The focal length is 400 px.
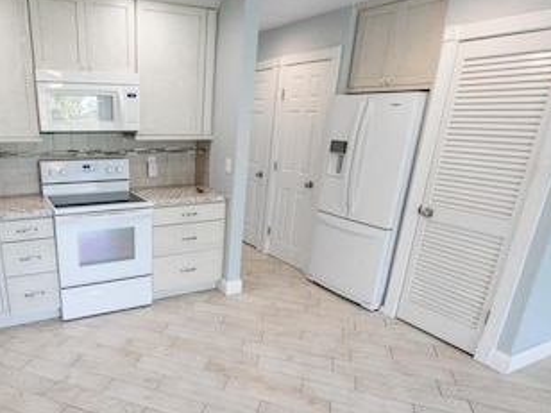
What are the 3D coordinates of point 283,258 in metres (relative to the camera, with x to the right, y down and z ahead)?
(0.01, 0.61, 4.57)

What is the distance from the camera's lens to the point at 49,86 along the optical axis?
103 inches

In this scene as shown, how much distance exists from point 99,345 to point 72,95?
1.83 metres

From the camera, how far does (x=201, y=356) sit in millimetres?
2554

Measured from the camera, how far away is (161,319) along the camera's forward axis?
9.68 ft

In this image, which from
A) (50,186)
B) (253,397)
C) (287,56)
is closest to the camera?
(253,397)

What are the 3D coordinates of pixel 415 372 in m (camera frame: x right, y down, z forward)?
(0.84, 1.10, 2.79)

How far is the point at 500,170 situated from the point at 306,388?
5.87ft

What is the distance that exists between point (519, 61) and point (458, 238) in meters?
1.09

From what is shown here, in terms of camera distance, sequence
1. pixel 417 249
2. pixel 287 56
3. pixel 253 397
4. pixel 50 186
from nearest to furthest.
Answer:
pixel 253 397, pixel 50 186, pixel 417 249, pixel 287 56

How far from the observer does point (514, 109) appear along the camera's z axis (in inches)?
114

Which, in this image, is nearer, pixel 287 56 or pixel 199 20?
pixel 199 20

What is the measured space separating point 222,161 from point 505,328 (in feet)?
7.46

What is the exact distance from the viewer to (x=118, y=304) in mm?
2932

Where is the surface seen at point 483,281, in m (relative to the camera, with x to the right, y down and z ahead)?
(1.27, 0.53, 3.04)

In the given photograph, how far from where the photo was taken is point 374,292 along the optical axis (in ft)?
11.6

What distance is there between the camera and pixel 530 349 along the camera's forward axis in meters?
3.07

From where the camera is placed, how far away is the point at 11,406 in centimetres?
176

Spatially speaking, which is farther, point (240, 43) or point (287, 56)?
point (287, 56)

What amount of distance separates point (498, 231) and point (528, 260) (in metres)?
0.23

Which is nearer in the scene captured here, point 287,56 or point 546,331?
point 546,331

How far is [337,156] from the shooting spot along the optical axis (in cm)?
369

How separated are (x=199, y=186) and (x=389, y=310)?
1929 mm
